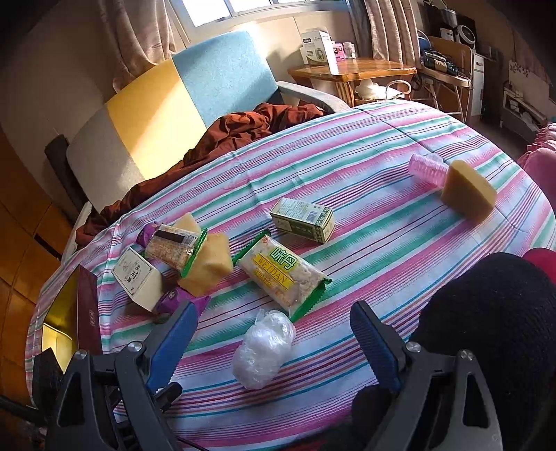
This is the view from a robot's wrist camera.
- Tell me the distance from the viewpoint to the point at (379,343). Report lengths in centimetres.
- Around 7.4 centimetres
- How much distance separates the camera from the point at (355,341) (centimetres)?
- Around 16.7 centimetres
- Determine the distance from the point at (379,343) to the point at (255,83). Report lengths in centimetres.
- Around 100.9 centimetres
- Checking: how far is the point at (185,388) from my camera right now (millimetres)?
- Around 178 millimetres
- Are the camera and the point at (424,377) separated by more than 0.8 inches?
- Yes
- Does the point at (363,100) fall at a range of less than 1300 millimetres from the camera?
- Yes
